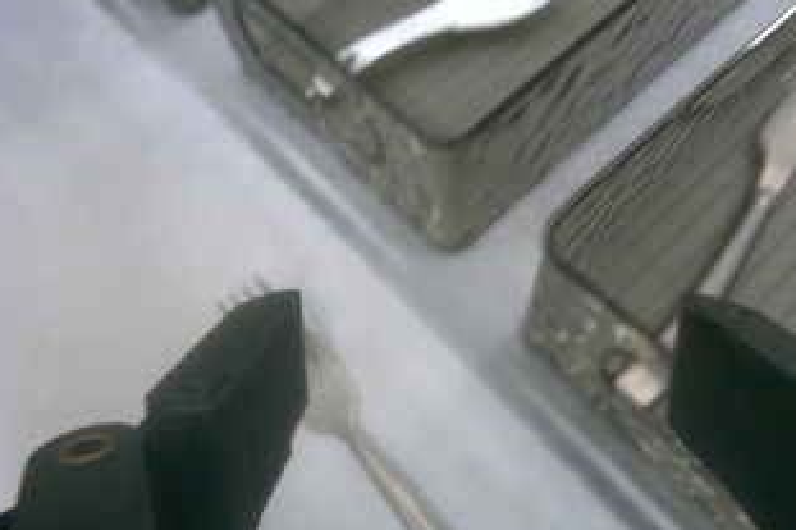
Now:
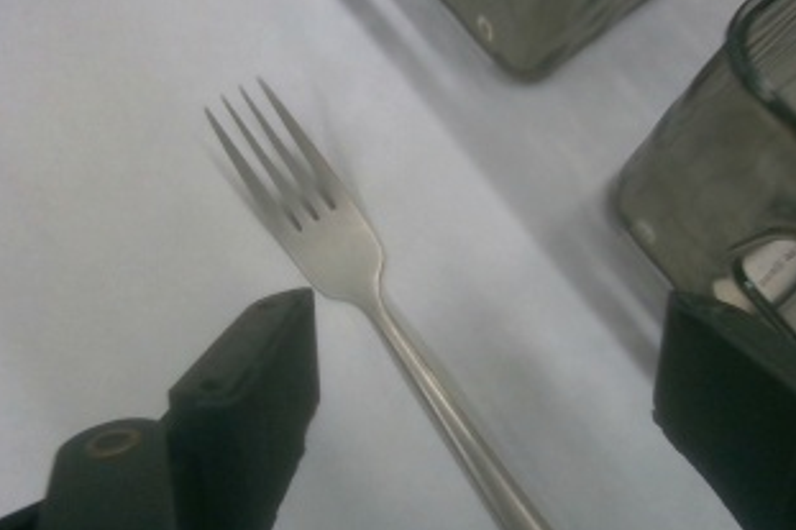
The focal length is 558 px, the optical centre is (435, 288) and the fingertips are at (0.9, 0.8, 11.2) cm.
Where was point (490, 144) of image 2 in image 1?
[430, 301]
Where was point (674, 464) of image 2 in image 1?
out of view
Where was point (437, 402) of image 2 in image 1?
[405, 506]
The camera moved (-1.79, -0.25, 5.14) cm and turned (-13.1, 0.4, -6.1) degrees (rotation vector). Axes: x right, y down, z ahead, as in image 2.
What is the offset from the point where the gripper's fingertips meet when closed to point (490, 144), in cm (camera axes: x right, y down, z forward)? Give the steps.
In image 1: (430, 301)
Lens distortion: small
Corrected for the turn = (430, 301) rotated by (13.1, -0.4, 6.1) degrees = (431, 171)
Parallax in x = 431 - 490 = -59 px
Pixels from centre = 431 - 435 = -4 px
Depth = (focal length * move right - pixels from centre * move ahead) / parallax = (558 * (-1.79) - (-4) * 5.14) / (-59) = (-998.82 - (-20.56)) / (-59) = -978.26 / (-59) = 16.6 cm
Right of the camera = (x - centre x) * depth / focal length = (490 - 435) * 16.6 / 558 = 1.6 cm
Down from the camera = (y - centre y) * depth / focal length = (144 - 288) * 16.6 / 558 = -4.3 cm
From the fingertips = (right, down, depth) - fingertips = (1.6, -4.3, 16.6) - (0.9, 0.8, 11.2) = (0.7, -5.1, 5.4) cm
Between the fingers? no
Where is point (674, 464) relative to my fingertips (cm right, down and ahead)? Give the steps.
In image 1: out of view, so can't triangulate
Depth ~ 15.5 cm
Right of the camera = (x - centre x) * depth / focal length = (674 - 435) * 15.5 / 558 = 6.6 cm
Down from the camera = (y - centre y) * depth / focal length = (464 - 288) * 15.5 / 558 = 4.9 cm
From the fingertips = (right, down, depth) - fingertips = (6.6, 4.9, 15.5) - (0.9, 0.8, 11.2) = (5.7, 4.1, 4.3) cm
Between the fingers? no
